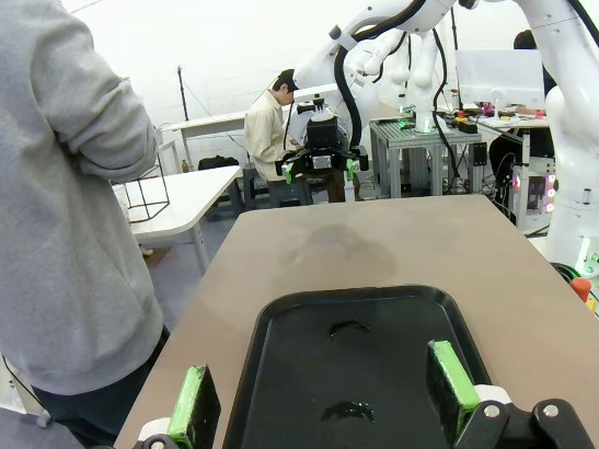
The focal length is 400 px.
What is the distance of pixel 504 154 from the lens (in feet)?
8.364

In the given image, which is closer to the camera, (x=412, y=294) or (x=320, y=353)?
(x=320, y=353)

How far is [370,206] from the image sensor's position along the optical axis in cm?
87.5

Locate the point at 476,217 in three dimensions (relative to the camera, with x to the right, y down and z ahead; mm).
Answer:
(362, -17, 758)

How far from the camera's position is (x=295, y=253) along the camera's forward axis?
28.07 inches

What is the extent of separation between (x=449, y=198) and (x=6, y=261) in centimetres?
85.5

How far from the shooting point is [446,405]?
0.109 metres

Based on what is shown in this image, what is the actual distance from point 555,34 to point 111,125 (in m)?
0.674

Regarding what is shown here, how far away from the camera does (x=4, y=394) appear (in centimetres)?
130.4

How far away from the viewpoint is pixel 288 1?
3.160 metres

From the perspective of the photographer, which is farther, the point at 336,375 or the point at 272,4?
the point at 272,4

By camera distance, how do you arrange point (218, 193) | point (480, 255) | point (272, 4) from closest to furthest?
point (480, 255) < point (218, 193) < point (272, 4)

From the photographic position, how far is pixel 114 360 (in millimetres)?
487

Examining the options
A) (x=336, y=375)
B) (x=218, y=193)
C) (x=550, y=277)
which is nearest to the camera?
(x=336, y=375)

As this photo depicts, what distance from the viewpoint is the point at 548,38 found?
20.33 inches

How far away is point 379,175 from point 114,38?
9.433 ft

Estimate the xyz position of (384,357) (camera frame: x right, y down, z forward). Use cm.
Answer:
(9.9, 15.4, 43.4)

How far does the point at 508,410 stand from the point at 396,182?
2328 mm

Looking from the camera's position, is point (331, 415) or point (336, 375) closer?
point (331, 415)

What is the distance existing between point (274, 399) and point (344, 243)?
378 millimetres

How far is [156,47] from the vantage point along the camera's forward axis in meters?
3.369

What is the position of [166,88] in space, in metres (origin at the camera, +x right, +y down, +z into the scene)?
(-1.276, -1.318, 3.534)

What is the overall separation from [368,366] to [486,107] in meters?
2.321
